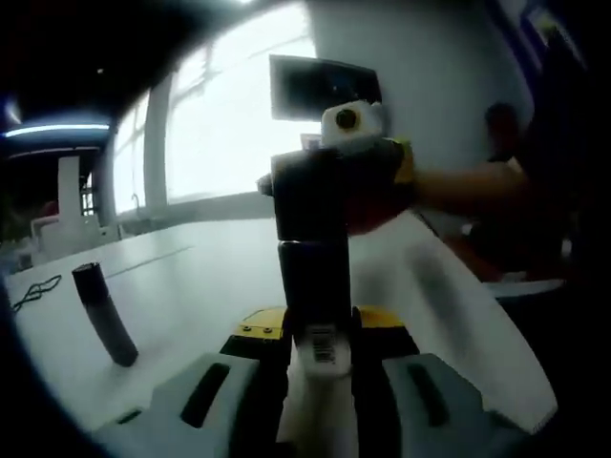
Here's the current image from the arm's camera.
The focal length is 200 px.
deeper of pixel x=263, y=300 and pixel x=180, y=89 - Pixel x=180, y=89
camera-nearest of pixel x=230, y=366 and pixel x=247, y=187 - Pixel x=230, y=366
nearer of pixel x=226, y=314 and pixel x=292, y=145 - Pixel x=226, y=314
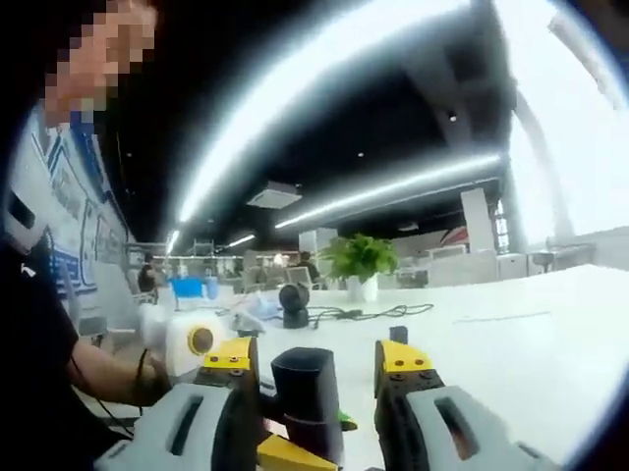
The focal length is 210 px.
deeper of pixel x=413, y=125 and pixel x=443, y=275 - Pixel x=413, y=125
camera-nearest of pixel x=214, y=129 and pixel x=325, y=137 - Pixel x=214, y=129
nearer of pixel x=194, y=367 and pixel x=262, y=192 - Pixel x=194, y=367
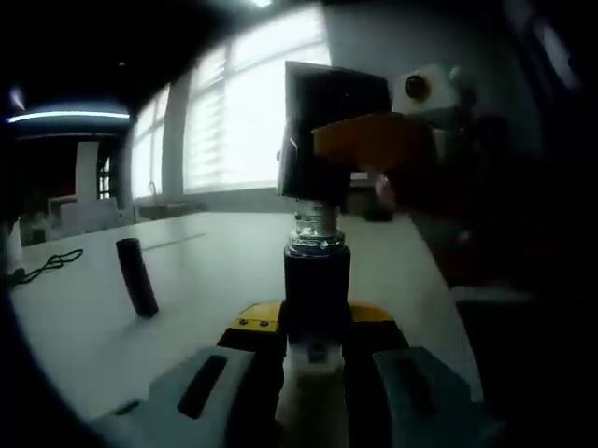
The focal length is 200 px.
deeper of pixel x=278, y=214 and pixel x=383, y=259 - Pixel x=278, y=214
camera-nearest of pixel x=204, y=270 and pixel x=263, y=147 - Pixel x=204, y=270
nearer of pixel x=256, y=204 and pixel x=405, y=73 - Pixel x=405, y=73
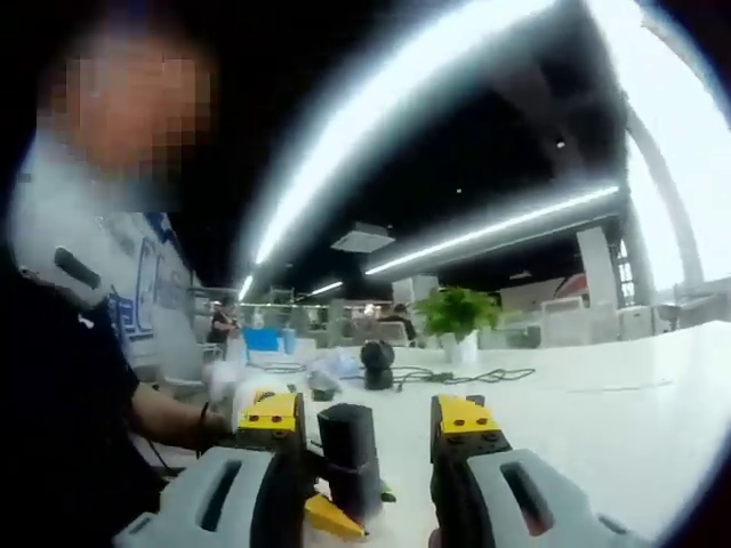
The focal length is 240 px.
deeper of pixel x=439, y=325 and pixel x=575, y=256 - Pixel x=575, y=256
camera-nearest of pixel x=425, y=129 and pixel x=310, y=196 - Pixel x=425, y=129
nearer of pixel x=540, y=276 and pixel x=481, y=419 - Pixel x=481, y=419
